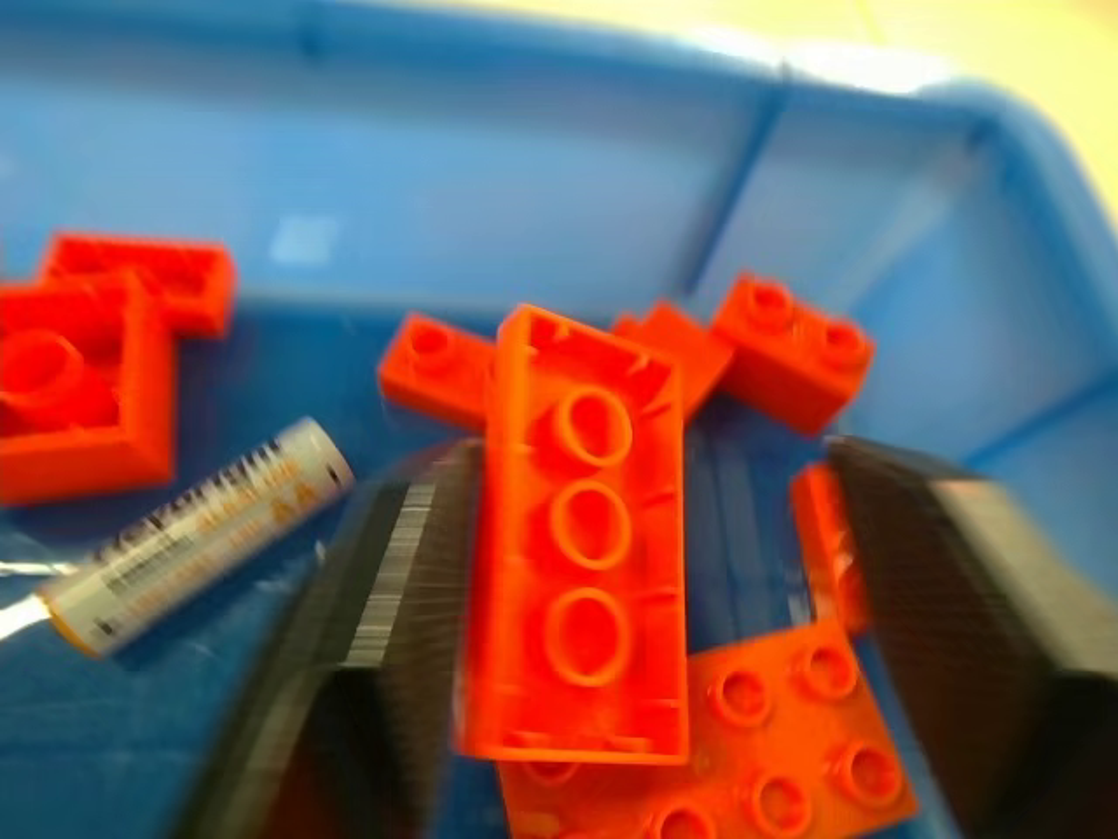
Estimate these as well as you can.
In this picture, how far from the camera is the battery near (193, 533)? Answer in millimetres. The depth is 115 mm.
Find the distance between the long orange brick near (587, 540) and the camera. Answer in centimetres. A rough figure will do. 10 cm.
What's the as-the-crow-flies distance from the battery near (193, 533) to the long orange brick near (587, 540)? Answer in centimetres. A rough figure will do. roughly 7 cm
